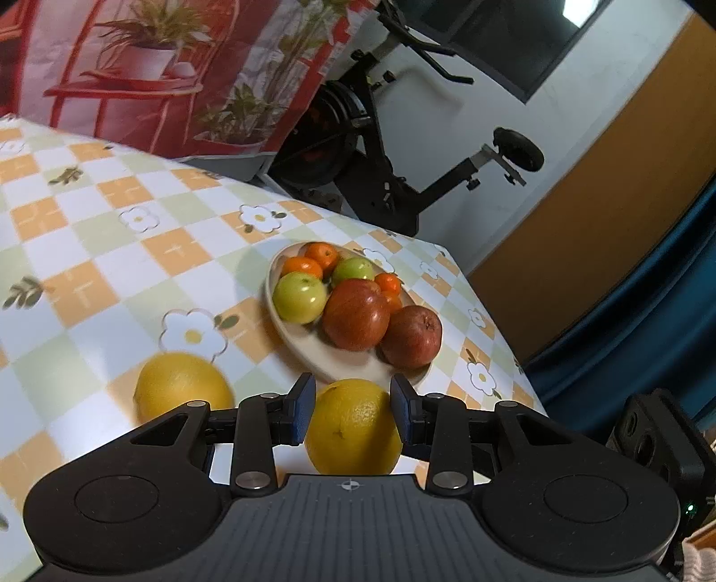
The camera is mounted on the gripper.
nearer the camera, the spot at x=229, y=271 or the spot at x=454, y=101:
The spot at x=229, y=271
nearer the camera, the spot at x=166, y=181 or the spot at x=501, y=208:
The spot at x=166, y=181
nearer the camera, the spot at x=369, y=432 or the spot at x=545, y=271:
The spot at x=369, y=432
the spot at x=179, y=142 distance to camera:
81.2 cm
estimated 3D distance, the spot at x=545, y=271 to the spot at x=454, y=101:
88.0 cm
